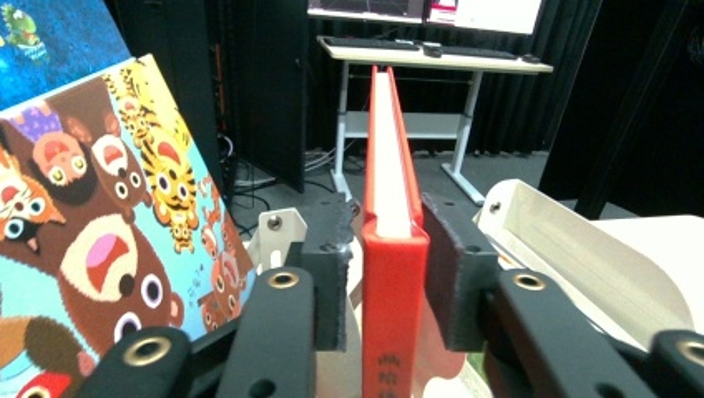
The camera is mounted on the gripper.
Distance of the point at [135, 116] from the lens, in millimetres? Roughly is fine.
139
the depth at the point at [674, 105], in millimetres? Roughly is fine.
1436
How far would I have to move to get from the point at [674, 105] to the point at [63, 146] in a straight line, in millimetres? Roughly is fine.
1952
